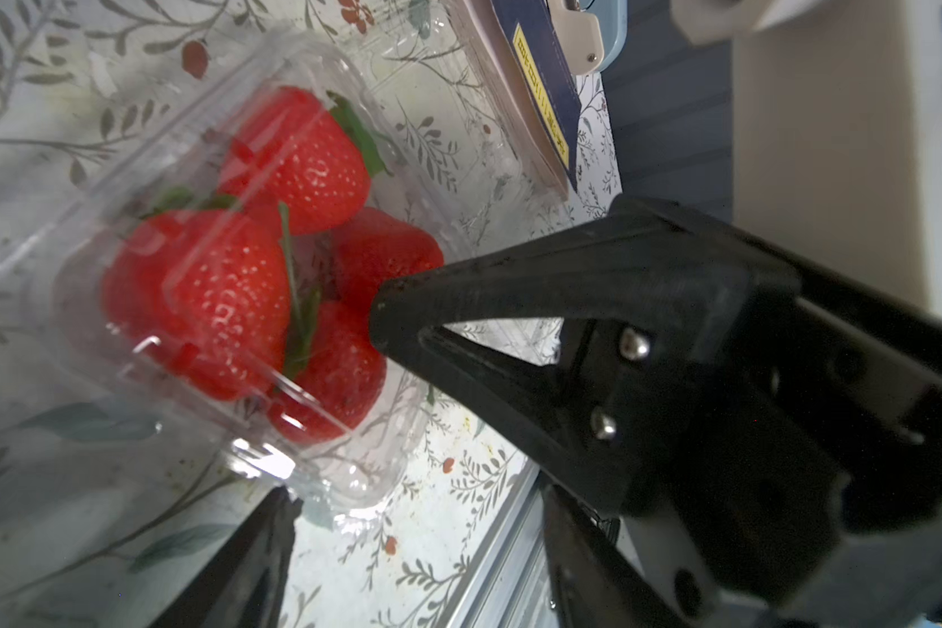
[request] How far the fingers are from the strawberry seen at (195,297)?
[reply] 6.9 cm
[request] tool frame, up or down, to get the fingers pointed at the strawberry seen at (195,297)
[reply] up
